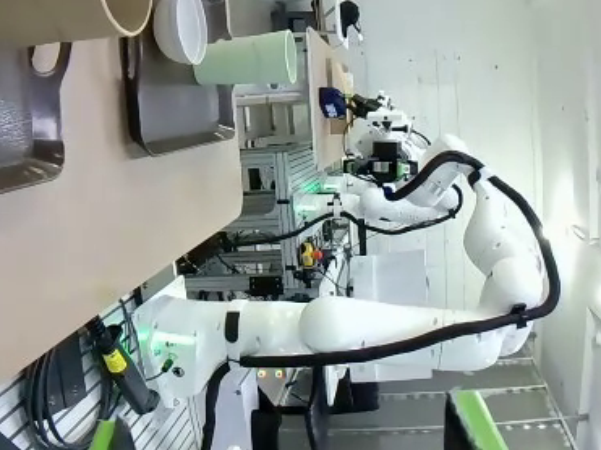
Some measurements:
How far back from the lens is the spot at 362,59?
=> 5310 millimetres
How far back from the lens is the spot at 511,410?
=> 4482 millimetres
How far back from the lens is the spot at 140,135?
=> 709 millimetres
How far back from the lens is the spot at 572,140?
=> 4313 millimetres
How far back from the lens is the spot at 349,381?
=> 2695 millimetres
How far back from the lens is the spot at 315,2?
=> 4988 millimetres
